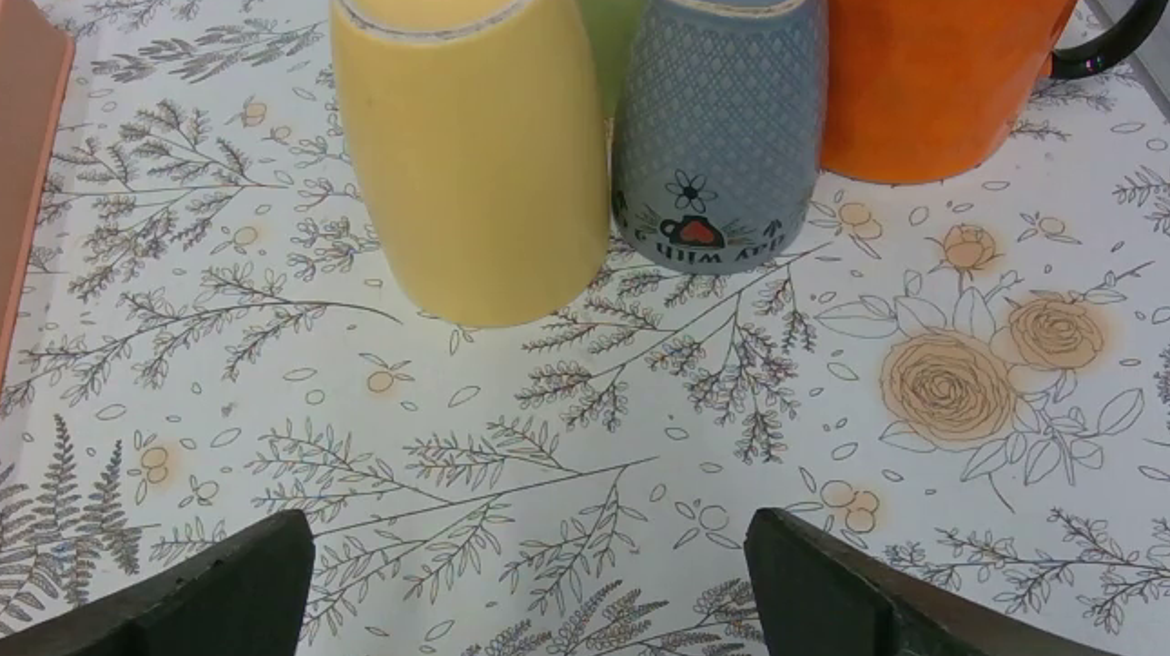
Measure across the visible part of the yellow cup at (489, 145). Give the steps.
Real span ≈ 7.2 cm
Edges: (354, 166), (602, 129)
Span in the image = √((602 - 354)² + (166 - 129)²) = 251 px
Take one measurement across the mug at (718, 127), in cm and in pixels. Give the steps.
Real span ≈ 6.0 cm
Edges: (618, 121), (821, 135)
Span in the image = √((821 - 618)² + (135 - 121)²) = 203 px
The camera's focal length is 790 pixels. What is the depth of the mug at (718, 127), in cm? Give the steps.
Depth = focal length · real span / span in the image = 790 · 6.0 / 203 = 23.3 cm
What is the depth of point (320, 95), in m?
0.330
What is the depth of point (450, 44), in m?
0.182
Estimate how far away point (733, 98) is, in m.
0.212
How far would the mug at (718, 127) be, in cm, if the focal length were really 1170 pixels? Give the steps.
Depth = focal length · real span / span in the image = 1170 · 6.0 / 203 = 34.6 cm
